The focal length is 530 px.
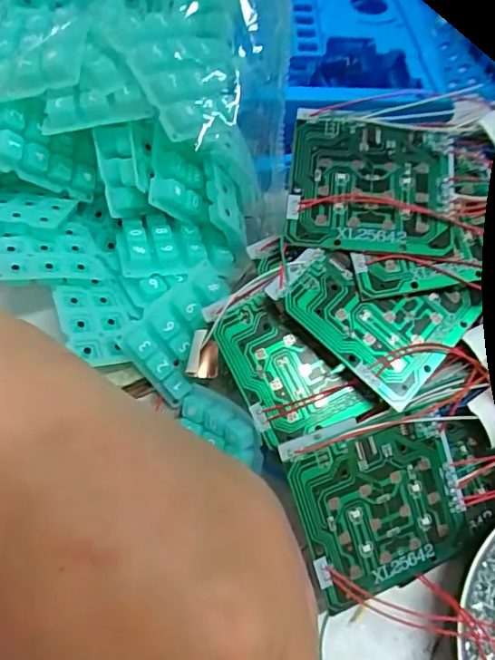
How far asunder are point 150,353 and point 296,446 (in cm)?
8.3

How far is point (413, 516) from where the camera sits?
224 mm

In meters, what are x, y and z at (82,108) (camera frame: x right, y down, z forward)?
(-0.074, -0.100, 0.237)

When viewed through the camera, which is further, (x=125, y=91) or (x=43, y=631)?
(x=125, y=91)

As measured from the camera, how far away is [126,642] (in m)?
0.108

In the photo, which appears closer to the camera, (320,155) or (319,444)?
(319,444)

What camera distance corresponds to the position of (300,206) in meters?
0.236

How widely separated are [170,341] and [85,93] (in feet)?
0.390

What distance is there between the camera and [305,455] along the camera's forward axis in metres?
0.212

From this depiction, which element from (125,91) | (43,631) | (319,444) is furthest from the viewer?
(125,91)

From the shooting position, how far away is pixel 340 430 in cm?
21.4

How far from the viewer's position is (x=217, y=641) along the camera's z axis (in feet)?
0.359

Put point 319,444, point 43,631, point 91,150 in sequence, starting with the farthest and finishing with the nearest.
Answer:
1. point 91,150
2. point 319,444
3. point 43,631

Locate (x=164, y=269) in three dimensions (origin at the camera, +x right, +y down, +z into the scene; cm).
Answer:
(-4.2, -3.0, 26.6)

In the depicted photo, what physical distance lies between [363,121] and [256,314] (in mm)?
106

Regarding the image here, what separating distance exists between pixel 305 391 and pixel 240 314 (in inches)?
1.79

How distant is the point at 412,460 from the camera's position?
0.734 ft

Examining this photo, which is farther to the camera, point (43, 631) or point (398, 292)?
point (398, 292)

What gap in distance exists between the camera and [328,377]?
0.234 metres

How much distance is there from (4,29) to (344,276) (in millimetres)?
198

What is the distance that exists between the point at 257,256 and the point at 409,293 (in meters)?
0.071

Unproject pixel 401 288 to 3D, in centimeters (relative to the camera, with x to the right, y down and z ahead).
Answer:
(6.6, -1.8, 22.7)

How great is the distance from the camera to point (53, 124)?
236 mm
